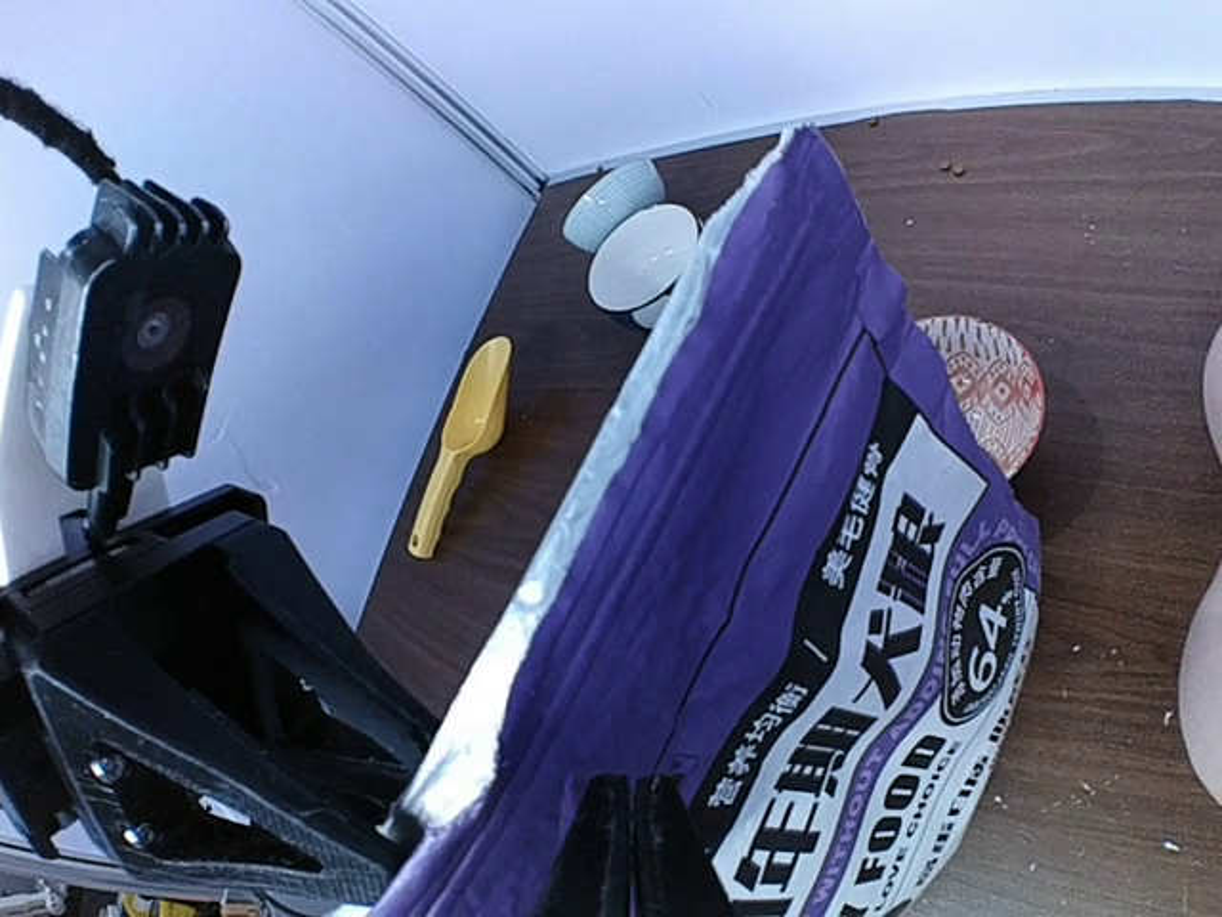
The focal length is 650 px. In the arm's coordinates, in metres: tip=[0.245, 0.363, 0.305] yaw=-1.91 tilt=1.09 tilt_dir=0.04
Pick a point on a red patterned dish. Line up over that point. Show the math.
Red patterned dish: pixel (984, 392)
Where the gripper would land: (631, 800)
Gap right in the picture ~ 0.075 m
Gap up in the picture ~ 0.211 m
Picture right, in the arm's axes = (cos(yaw), sin(yaw)) = (cos(-1.91), sin(-1.91)) = (-0.333, -0.943)
Picture up, in the arm's axes = (-sin(yaw), cos(yaw)) = (0.943, -0.333)
Move = gap right * picture right + gap up * picture up = 0.075 * (-0.333, -0.943) + 0.211 * (0.943, -0.333) = (0.174, -0.141) m
Goal = tip + move = (0.245, 0.363) + (0.174, -0.141) = (0.419, 0.222) m
Length of the move = sqrt(0.174**2 + (-0.141)**2) = 0.224 m
Already lined up (within 0.02 m)? 0.224 >= 0.02, so no
